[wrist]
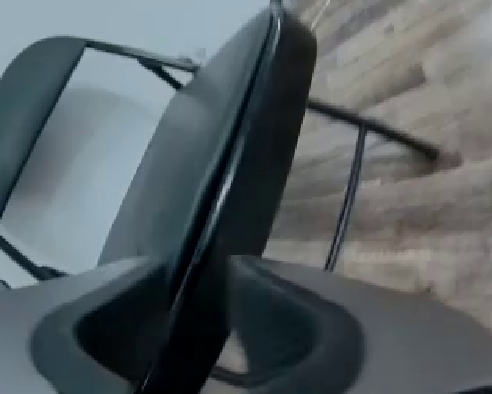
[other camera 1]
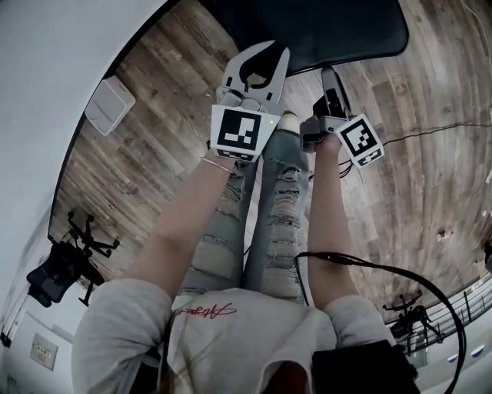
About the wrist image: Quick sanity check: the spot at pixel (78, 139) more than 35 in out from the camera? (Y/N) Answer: N
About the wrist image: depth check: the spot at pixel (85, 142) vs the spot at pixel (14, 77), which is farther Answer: spot at pixel (85, 142)
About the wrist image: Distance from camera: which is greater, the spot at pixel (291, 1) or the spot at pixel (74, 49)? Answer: spot at pixel (291, 1)
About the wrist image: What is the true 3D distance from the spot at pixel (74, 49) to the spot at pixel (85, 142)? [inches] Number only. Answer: 9.3
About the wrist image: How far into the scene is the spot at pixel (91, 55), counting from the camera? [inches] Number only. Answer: 18.5
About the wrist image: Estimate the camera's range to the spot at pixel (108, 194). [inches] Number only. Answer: 20.2
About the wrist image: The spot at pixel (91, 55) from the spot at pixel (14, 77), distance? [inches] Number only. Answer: 9.8
